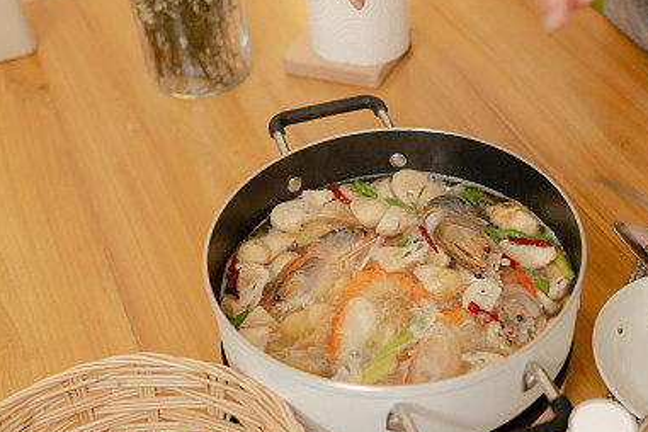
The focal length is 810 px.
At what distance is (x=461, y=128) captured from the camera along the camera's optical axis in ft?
4.31

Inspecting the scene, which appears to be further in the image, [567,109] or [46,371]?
[567,109]

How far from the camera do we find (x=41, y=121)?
1.48m

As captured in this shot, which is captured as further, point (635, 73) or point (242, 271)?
point (635, 73)

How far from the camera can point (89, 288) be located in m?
1.16

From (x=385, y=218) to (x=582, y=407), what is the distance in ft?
1.52

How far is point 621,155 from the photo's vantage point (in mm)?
1218

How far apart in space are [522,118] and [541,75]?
127 mm

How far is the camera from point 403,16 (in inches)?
56.2

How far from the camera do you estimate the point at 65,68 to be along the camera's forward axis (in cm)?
159

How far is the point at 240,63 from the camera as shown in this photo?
4.90 ft

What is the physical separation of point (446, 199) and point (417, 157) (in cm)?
7

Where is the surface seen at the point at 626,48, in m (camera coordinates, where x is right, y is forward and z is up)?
(0.55, 1.43, 0.31)

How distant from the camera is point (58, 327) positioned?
3.64ft

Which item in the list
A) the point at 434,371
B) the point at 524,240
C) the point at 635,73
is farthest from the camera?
the point at 635,73

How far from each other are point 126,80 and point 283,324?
0.80 meters

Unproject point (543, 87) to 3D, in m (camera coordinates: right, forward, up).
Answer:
(0.38, 1.37, 0.22)

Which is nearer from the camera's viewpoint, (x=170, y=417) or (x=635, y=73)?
(x=170, y=417)

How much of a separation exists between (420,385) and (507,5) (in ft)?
3.61

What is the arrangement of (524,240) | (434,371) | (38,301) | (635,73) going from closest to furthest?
1. (434,371)
2. (524,240)
3. (38,301)
4. (635,73)

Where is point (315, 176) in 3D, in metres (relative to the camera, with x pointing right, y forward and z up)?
(-0.01, 1.03, 0.05)

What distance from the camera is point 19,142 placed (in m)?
1.44

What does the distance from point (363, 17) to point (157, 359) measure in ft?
2.56
